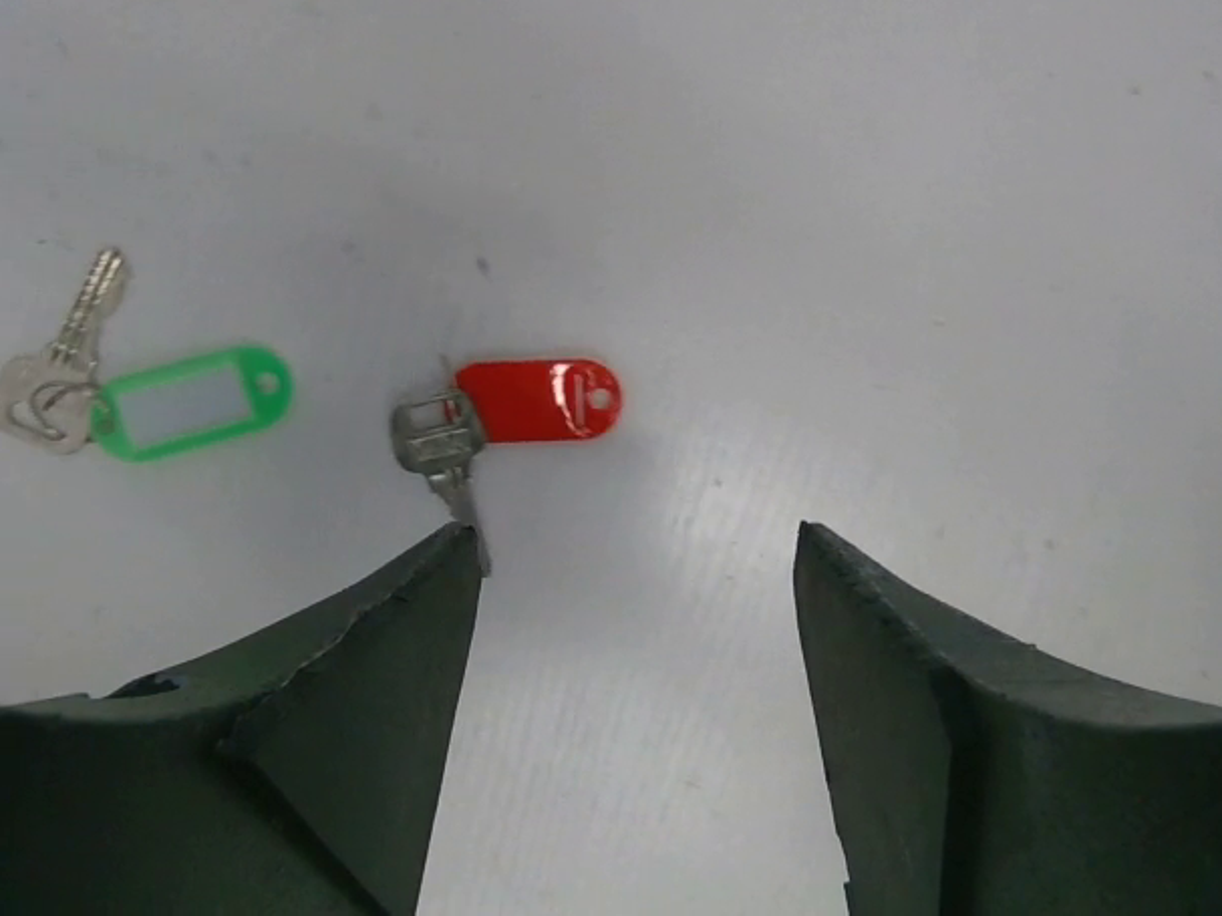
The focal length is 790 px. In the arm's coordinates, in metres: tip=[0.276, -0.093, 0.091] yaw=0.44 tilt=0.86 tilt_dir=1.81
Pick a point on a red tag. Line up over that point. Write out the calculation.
Red tag: at (542, 401)
Going straight down, the gripper lands at: (585, 494)
Offset right in the picture ≈ -0.012 m
Offset up in the picture ≈ 0.027 m
Picture right, in the arm's axes = (cos(yaw), sin(yaw)) = (cos(0.44), sin(0.44)) = (0.905, 0.426)
Picture up, in the arm's axes = (-sin(yaw), cos(yaw)) = (-0.426, 0.905)
Move = offset right · picture right + offset up · picture up = -0.012 · (0.905, 0.426) + 0.027 · (-0.426, 0.905) = (-0.022, 0.019) m
Goal = tip + move = (0.276, -0.093) + (-0.022, 0.019) = (0.254, -0.074) m
Distance to move = √((-0.022)² + 0.019²) = 0.029 m
Lined up to begin with (within 0.02 m)? 0.029 ≥ 0.02, so no
